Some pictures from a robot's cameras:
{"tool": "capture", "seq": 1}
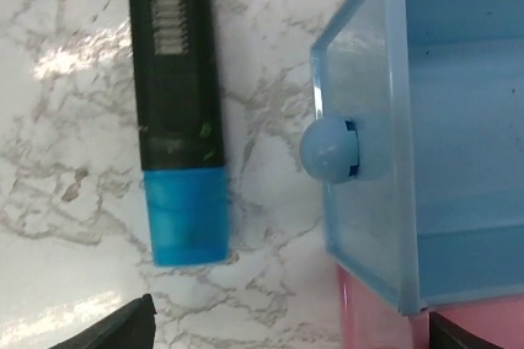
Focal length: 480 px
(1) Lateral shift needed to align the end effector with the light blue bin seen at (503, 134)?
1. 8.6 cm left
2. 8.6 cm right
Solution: 2
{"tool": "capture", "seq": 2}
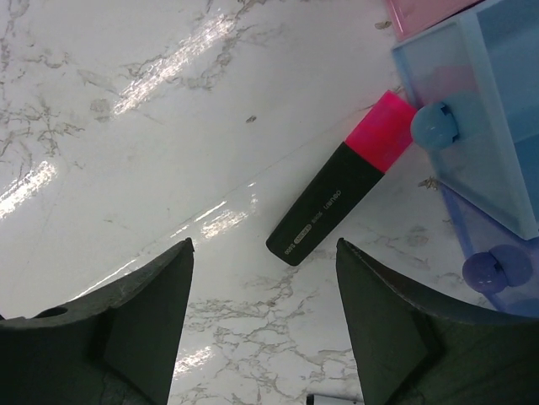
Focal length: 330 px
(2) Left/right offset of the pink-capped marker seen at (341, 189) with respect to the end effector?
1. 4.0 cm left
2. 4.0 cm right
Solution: 2
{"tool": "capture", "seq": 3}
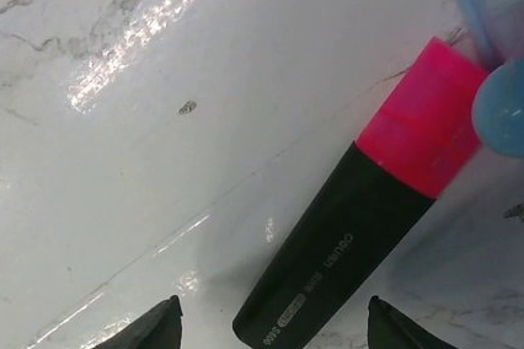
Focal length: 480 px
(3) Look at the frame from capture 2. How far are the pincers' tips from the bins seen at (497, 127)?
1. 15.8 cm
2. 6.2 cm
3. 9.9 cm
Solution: 3
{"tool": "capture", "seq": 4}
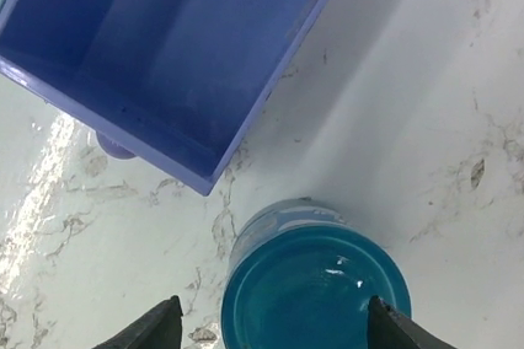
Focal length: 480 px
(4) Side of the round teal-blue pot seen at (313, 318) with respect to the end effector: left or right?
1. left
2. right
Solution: 2
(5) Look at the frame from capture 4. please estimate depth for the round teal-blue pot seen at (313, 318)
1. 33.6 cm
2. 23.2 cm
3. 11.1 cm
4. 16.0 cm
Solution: 4
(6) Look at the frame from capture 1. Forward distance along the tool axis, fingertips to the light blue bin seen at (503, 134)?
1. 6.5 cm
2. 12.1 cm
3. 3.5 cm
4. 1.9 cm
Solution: 1
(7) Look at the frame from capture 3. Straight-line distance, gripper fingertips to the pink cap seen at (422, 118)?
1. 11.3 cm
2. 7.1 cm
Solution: 2
